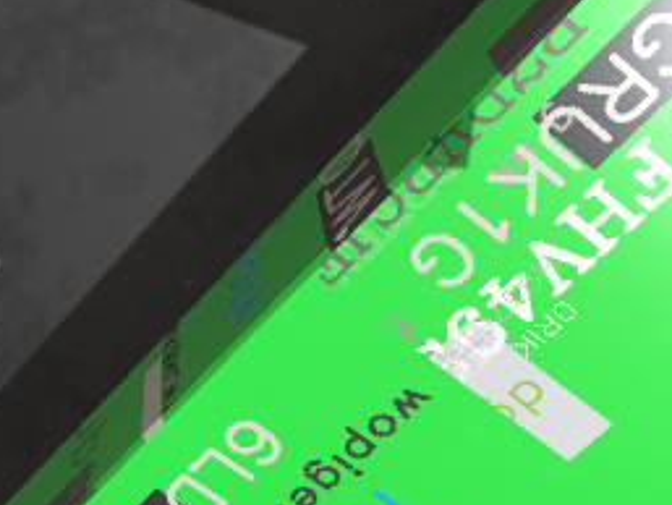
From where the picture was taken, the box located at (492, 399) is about 7.2 inches away.
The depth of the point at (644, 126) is 6.5 inches.
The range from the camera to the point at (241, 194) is 7.4 inches.
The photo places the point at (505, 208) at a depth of 6.6 inches.
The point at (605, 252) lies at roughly 6.8 inches from the camera.
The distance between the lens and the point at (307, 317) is 6.8 inches.
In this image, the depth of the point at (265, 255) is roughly 7.3 inches.
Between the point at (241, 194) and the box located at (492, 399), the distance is 1.8 inches.
